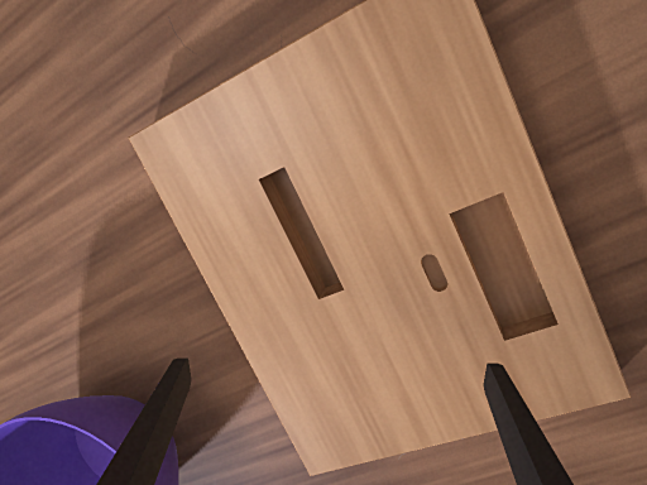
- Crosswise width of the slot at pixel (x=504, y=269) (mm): 19
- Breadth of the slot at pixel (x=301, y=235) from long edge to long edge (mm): 11
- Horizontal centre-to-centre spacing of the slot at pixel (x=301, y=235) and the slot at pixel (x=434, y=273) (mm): 49
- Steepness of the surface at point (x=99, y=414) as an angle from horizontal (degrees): 73
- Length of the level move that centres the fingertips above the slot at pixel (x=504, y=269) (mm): 44
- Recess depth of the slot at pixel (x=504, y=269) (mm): 10
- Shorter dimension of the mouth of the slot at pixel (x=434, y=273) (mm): 6
